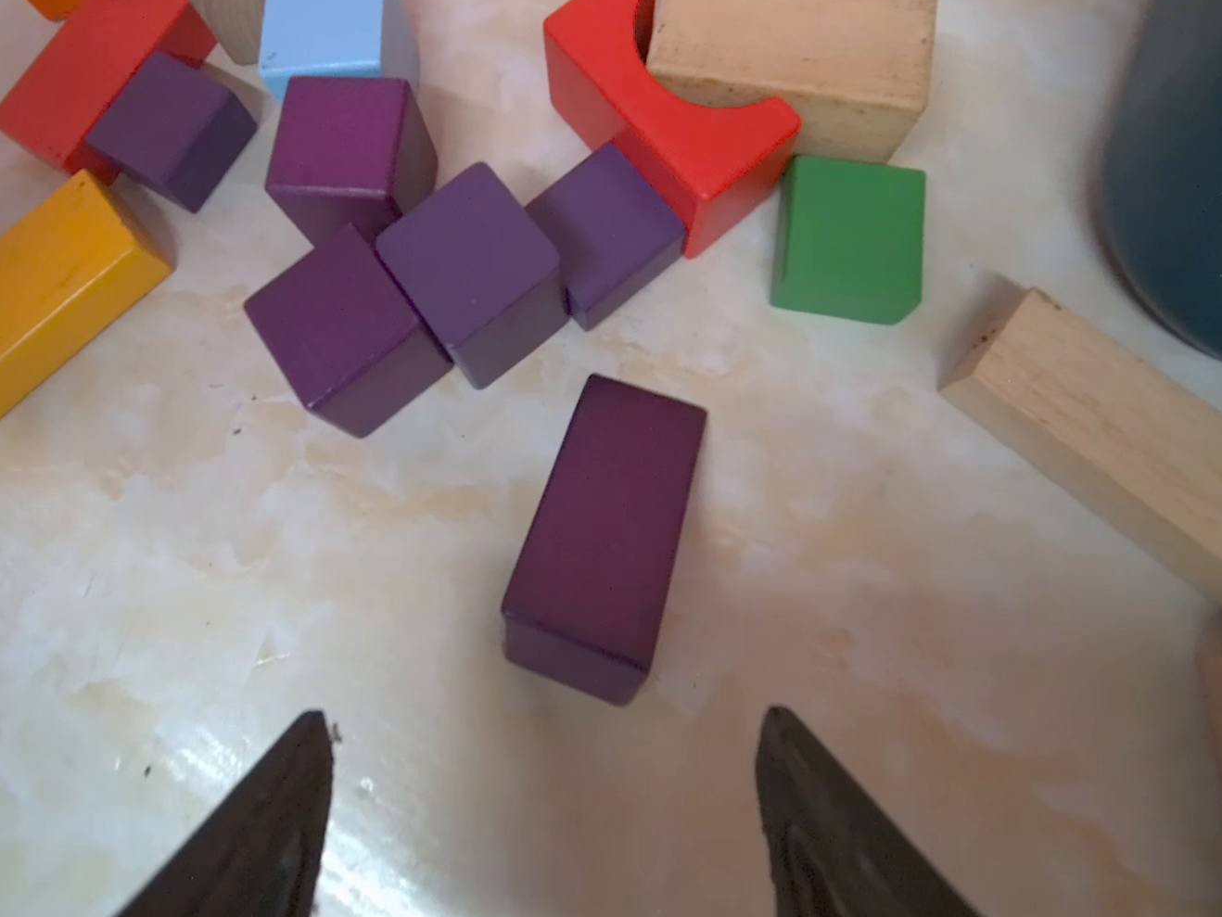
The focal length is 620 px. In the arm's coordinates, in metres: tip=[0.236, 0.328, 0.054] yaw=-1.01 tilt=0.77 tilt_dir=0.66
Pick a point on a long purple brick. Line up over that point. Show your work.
Long purple brick: at (585, 600)
Where the gripper would land: (559, 705)
Gap right in the image ≈ 0.006 m
Gap up in the image ≈ 0.020 m
Image right, in the arm's axes = (cos(yaw), sin(yaw)) = (cos(-1.01), sin(-1.01)) = (0.532, -0.847)
Image up, in the arm's axes = (-sin(yaw), cos(yaw)) = (0.847, 0.532)
Move = gap right × image right + gap up × image up = 0.006 × (0.532, -0.847) + 0.020 × (0.847, 0.532) = (0.020, 0.006) m
New position = tip + move = (0.236, 0.328) + (0.020, 0.006) = (0.256, 0.334) m
Length of the move = √(0.020² + 0.006²) = 0.021 m
Lined up to begin with (within 0.02 m)? 0.021 ≥ 0.02, so no
